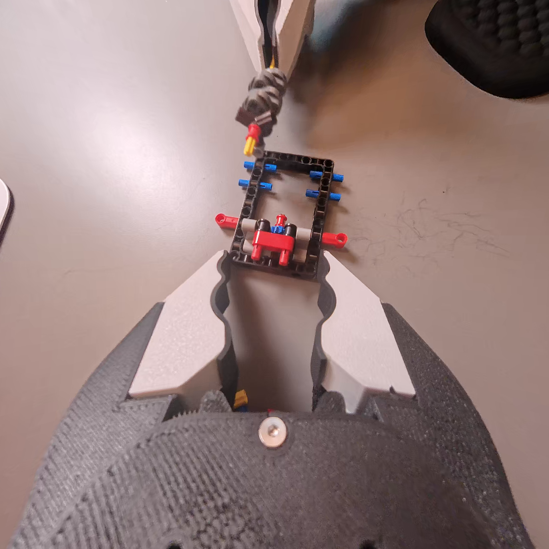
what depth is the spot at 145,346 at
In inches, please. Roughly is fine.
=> 3in
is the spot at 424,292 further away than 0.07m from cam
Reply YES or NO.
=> YES
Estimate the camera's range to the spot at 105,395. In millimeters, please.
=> 60mm
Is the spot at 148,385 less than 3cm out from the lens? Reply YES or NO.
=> NO
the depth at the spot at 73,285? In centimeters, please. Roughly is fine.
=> 15cm
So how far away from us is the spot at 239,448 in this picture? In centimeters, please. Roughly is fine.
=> 5cm
